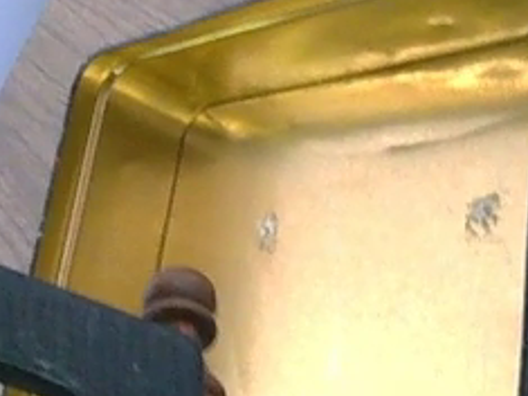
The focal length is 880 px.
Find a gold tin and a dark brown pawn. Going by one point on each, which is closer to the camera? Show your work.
Gold tin: at (407, 156), depth ~ 24.5 cm
Dark brown pawn: at (178, 298), depth ~ 12.2 cm
Compare the depths: 12.2 < 24.5
Closer: dark brown pawn
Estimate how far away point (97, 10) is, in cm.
40.9
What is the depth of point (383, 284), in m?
0.240
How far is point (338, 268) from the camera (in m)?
0.253
